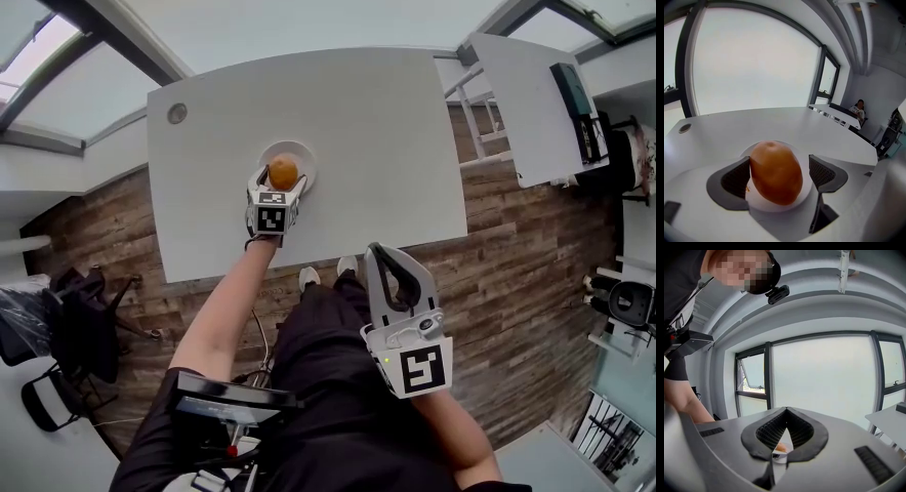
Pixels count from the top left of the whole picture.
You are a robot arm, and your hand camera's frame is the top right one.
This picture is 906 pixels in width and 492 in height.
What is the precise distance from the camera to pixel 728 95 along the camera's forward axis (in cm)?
52.8

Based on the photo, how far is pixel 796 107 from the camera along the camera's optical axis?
551mm

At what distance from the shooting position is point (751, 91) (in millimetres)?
648

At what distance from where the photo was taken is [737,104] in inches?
24.14

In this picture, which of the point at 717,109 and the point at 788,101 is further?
the point at 788,101

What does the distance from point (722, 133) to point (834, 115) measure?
2.897 feet

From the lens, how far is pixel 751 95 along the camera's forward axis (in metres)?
0.66

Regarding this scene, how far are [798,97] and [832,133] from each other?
34.97 inches

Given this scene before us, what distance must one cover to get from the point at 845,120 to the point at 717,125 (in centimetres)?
92.0

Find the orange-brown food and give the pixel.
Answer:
(775, 172)

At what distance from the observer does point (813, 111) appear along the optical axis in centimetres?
54.6

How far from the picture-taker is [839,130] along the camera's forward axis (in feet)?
1.16

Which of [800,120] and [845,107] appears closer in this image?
[800,120]

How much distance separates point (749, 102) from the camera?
0.68 meters

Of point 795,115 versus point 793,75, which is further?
point 793,75

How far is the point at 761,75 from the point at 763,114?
0.53 m

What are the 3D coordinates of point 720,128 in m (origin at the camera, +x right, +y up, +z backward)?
(-0.223, -0.027, -0.194)

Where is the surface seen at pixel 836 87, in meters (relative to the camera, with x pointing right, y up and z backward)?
(1.316, 0.849, -1.526)
